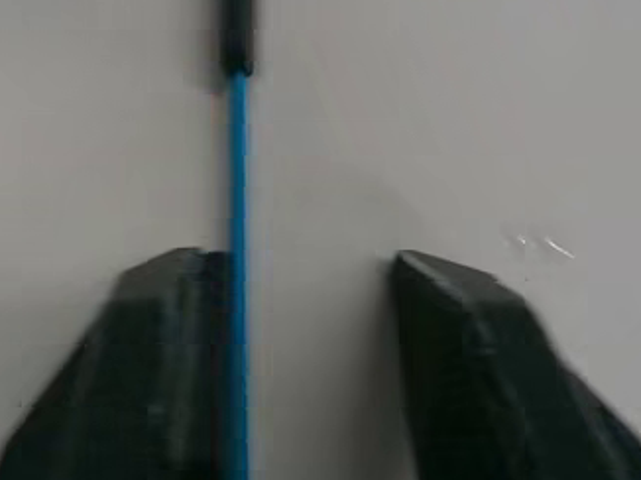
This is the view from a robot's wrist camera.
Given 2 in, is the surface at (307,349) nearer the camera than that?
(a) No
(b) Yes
(a) No
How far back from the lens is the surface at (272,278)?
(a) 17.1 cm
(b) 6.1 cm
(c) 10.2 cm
(c) 10.2 cm
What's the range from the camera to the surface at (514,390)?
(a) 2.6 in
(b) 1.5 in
(a) 2.6 in
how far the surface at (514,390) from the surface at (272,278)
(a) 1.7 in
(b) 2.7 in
(a) 1.7 in
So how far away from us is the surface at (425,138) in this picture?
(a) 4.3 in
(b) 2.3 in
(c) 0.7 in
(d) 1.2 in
(a) 4.3 in
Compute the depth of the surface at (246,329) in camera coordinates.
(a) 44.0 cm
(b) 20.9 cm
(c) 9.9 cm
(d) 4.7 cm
(c) 9.9 cm
